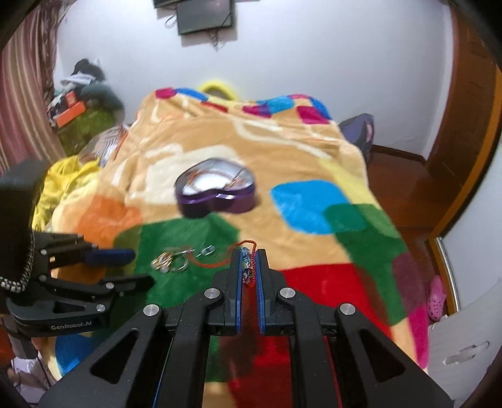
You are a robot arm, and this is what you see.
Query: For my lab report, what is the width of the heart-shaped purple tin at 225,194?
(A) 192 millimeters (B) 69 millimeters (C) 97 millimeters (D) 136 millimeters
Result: C
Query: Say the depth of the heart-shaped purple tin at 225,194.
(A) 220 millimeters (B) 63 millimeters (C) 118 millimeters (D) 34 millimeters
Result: A
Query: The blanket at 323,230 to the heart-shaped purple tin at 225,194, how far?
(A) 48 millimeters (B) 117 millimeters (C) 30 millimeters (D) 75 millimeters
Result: B
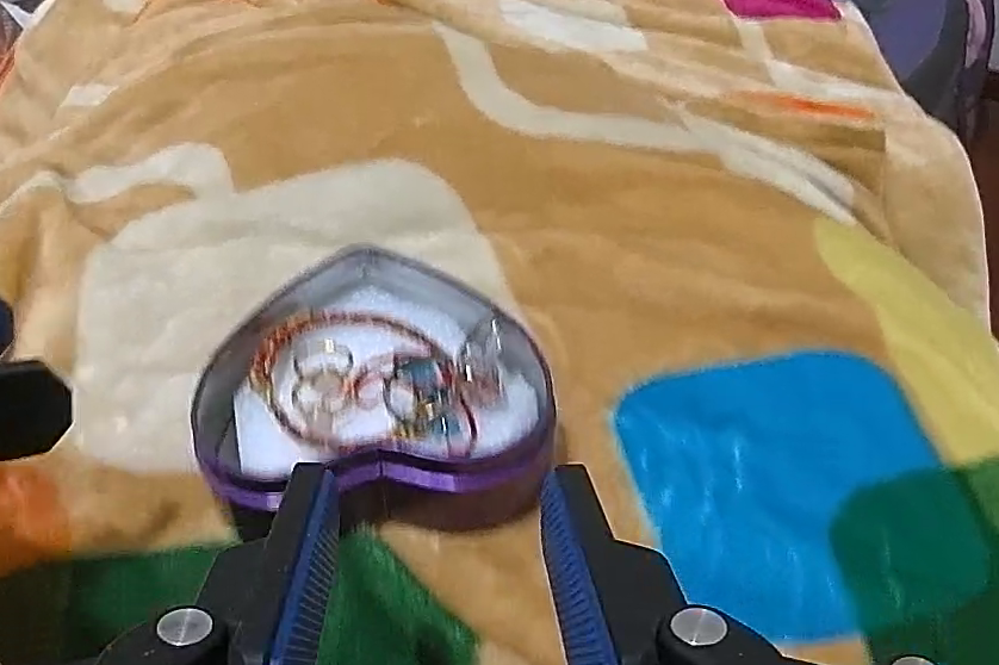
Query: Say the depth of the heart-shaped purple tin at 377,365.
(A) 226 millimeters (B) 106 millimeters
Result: A
